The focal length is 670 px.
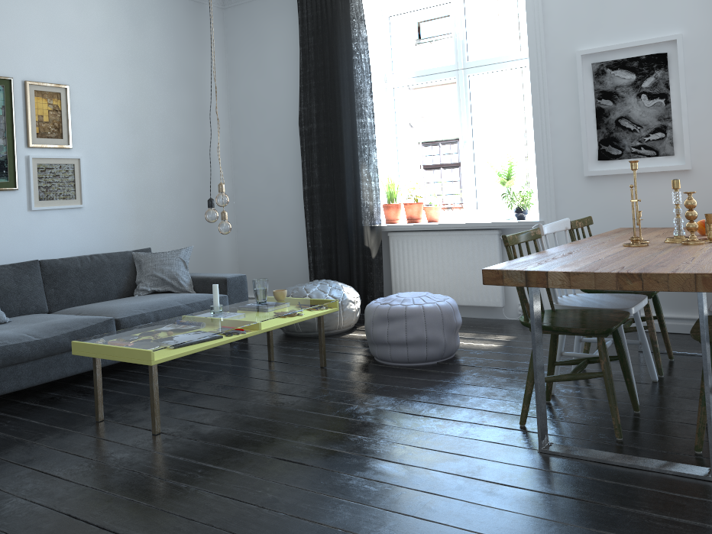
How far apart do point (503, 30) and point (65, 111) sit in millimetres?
3584

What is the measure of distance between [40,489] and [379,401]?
1.54m

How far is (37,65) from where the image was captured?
196 inches

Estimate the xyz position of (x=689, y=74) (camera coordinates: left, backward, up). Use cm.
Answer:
(-218, -424, 125)

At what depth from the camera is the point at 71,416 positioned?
3.54 metres

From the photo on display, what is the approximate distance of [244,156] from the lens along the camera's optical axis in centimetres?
655

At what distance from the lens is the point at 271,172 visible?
637cm

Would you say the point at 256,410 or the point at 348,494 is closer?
the point at 348,494

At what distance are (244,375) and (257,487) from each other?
64.0 inches

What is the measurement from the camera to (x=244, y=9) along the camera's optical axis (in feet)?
20.8

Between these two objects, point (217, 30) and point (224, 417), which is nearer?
point (224, 417)

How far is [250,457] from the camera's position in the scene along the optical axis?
284cm

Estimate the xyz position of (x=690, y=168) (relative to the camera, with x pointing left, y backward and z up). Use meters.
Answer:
(-2.17, -4.29, 0.64)

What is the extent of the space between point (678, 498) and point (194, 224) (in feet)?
16.1

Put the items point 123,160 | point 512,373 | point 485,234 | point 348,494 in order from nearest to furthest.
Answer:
1. point 348,494
2. point 512,373
3. point 485,234
4. point 123,160

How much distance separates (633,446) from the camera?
2.69 meters

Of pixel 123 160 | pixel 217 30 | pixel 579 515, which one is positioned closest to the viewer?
pixel 579 515

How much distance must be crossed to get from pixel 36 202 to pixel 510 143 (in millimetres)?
3732

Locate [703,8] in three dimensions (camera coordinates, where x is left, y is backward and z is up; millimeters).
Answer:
(-2243, -4133, 1653)

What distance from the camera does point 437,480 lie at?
2.51m

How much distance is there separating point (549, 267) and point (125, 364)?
10.3 ft

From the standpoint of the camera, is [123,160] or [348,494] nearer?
[348,494]

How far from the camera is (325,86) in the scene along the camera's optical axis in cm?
572
